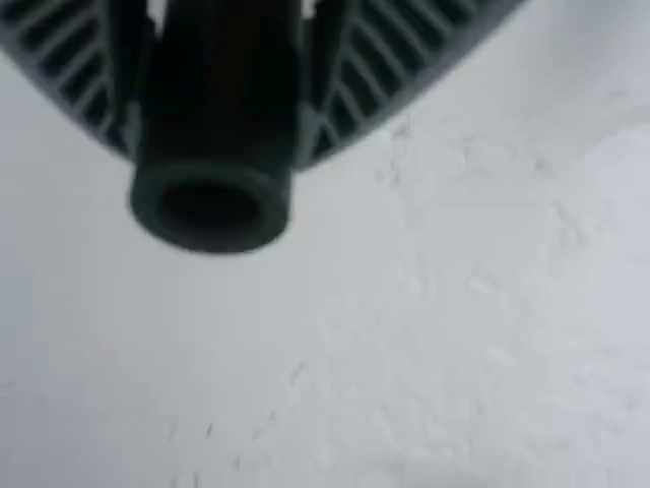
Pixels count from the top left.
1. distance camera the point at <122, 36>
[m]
0.063 m
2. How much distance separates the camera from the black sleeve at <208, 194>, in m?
0.076 m
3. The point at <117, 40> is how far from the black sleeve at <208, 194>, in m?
0.025 m
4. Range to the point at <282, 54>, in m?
0.071 m
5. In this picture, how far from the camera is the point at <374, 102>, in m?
0.069 m
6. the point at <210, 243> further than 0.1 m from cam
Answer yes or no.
No
